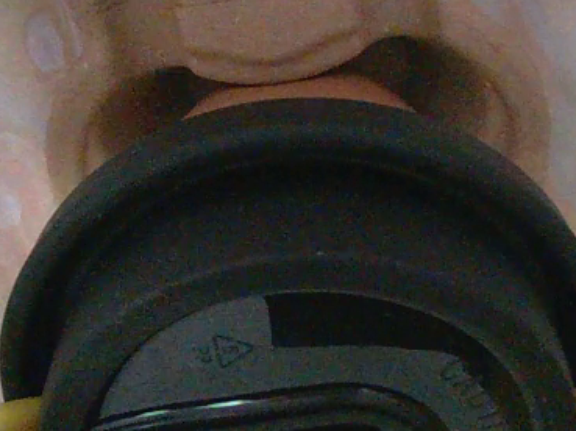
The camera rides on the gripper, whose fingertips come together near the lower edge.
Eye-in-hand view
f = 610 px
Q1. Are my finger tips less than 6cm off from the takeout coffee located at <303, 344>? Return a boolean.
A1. True

